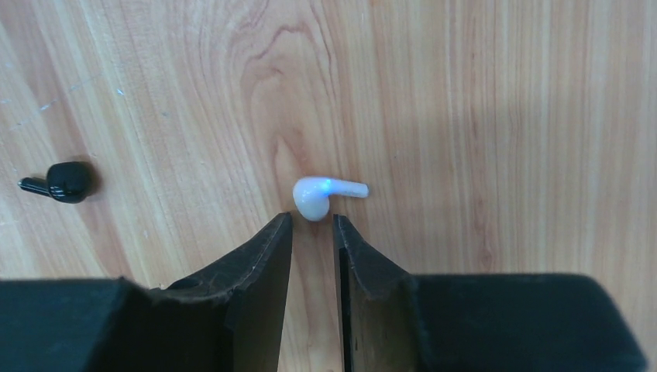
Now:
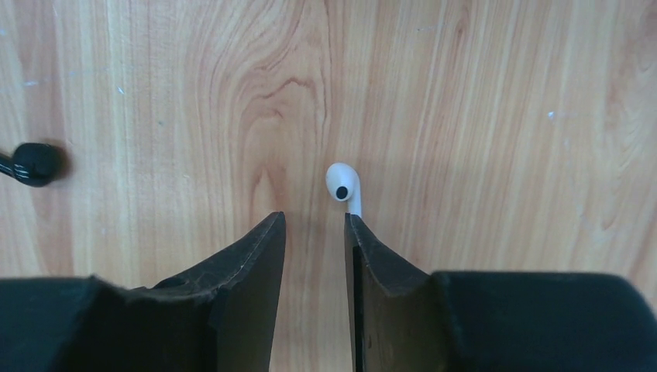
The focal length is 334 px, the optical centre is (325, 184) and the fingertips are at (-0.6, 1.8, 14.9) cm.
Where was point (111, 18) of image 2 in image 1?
[90, 20]
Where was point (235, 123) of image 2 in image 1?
[236, 94]
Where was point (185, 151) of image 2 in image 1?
[196, 137]
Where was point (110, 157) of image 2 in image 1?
[130, 161]
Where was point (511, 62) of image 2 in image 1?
out of view
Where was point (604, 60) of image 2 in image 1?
out of view
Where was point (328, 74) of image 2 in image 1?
[320, 10]
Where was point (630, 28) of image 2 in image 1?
out of view
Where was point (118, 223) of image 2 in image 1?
[156, 223]
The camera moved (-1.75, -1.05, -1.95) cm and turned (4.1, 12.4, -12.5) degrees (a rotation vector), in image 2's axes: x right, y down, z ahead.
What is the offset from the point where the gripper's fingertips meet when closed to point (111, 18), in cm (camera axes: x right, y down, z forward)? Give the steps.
In image 1: (90, 20)
Lens distortion: small
Without the rotation = (90, 20) rotated by (-4.1, -12.4, 12.5) degrees = (24, -40)
Parallax in x = 24 - 111 = -87 px
Pixels from centre = 24 - 325 = -301 px
Depth = (focal length * move right - pixels from centre * move ahead) / parallax = (334 * (-1.75) - (-301) * (-1.95)) / (-87) = (-584.5 - 586.95) / (-87) = -1171.45 / (-87) = 13.5 cm
Right of the camera = (x - centre x) * depth / focal length = (111 - 325) * 13.5 / 334 = -8.6 cm
Down from the camera = (y - centre y) * depth / focal length = (18 - 184) * 13.5 / 334 = -6.7 cm
Offset = (right, down, depth) - fingertips = (-8.6, -6.7, 13.5) - (-0.6, 1.8, 14.9) = (-8.0, -8.5, -1.4) cm
Between the fingers? no
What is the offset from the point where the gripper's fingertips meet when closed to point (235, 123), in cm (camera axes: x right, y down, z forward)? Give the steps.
In image 1: (236, 94)
Lens distortion: small
Without the rotation = (236, 94) rotated by (-4.1, -12.4, 12.5) degrees = (177, 87)
Parallax in x = 177 - 235 = -58 px
Pixels from centre = 177 - 325 = -148 px
Depth = (focal length * move right - pixels from centre * move ahead) / parallax = (334 * (-1.75) - (-148) * (-1.95)) / (-58) = (-584.5 - 288.6) / (-58) = -873.1 / (-58) = 15.1 cm
Right of the camera = (x - centre x) * depth / focal length = (235 - 325) * 15.1 / 334 = -4.1 cm
Down from the camera = (y - centre y) * depth / focal length = (123 - 184) * 15.1 / 334 = -2.8 cm
Offset = (right, down, depth) - fingertips = (-4.1, -2.8, 15.1) - (-0.6, 1.8, 14.9) = (-3.5, -4.6, 0.2) cm
Between the fingers? no
